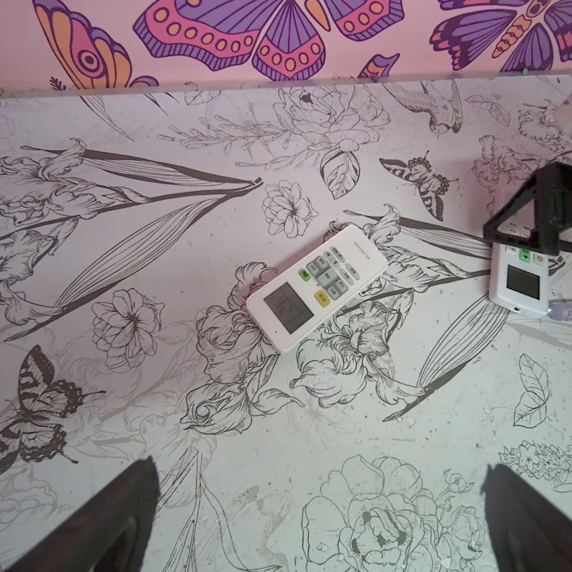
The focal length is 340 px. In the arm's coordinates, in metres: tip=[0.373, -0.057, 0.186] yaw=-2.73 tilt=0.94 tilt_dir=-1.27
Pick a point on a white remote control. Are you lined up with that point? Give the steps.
White remote control: at (302, 296)
Going straight down, the gripper lands at: (280, 477)
Error right in the image ≈ 0.013 m
Error up in the image ≈ 0.130 m
Image right, in the arm's axes = (cos(yaw), sin(yaw)) = (cos(-2.73), sin(-2.73)) = (-0.916, -0.400)
Image up, in the arm's axes = (-sin(yaw), cos(yaw)) = (0.400, -0.916)
Move = error right × image right + error up × image up = 0.013 × (-0.916, -0.400) + 0.130 × (0.400, -0.916) = (0.040, -0.124) m
Target = tip + move = (0.373, -0.057) + (0.040, -0.124) = (0.413, -0.181) m
Distance to move = √(0.040² + (-0.124)²) = 0.130 m
Lined up (within 0.02 m)? 0.130 ≥ 0.02, so no
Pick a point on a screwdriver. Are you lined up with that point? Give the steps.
Screwdriver: at (569, 309)
Going straight down, the gripper lands at: (280, 477)
Error right in the image ≈ 0.280 m
Error up in the image ≈ 0.136 m
Image right, in the arm's axes = (cos(yaw), sin(yaw)) = (cos(-2.73), sin(-2.73)) = (-0.916, -0.400)
Image up, in the arm's axes = (-sin(yaw), cos(yaw)) = (0.400, -0.916)
Move = error right × image right + error up × image up = 0.280 × (-0.916, -0.400) + 0.136 × (0.400, -0.916) = (-0.202, -0.237) m
Target = tip + move = (0.373, -0.057) + (-0.202, -0.237) = (0.171, -0.294) m
Distance to move = √((-0.202)² + (-0.237)²) = 0.311 m
Lined up (within 0.02 m)? 0.311 ≥ 0.02, so no
